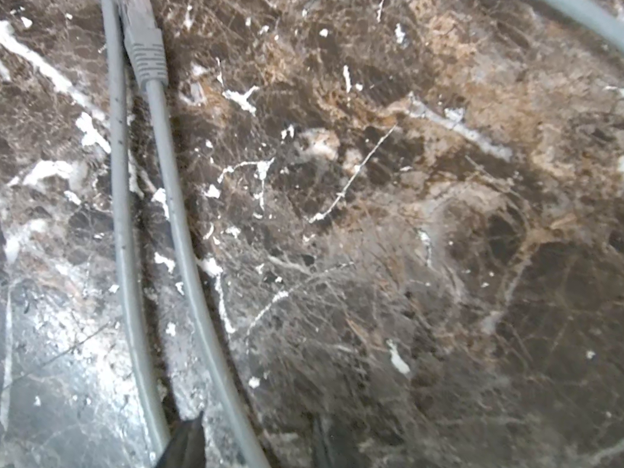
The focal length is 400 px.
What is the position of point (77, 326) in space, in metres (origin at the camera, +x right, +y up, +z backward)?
(-0.086, -0.031, -0.137)

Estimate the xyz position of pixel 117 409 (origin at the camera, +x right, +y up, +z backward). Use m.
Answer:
(-0.068, -0.057, -0.134)

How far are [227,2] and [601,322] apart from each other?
0.175m

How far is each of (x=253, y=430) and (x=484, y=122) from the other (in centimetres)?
13.2

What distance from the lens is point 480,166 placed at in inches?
6.02

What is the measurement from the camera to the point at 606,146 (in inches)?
6.16

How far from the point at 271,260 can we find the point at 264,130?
47mm

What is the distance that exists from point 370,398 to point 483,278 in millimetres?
55

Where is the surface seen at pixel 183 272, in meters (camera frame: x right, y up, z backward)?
(-0.045, -0.012, -0.135)

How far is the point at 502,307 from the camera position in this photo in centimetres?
14.6

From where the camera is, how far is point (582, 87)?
6.28 inches

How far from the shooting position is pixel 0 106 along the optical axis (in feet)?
0.482

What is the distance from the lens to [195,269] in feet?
0.446

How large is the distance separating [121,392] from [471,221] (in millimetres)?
135

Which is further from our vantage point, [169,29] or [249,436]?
[169,29]

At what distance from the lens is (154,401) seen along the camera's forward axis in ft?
0.425

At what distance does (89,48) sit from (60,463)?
148 millimetres

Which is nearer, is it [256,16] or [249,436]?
[249,436]

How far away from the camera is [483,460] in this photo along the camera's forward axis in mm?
139

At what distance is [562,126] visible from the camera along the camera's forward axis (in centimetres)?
15.7
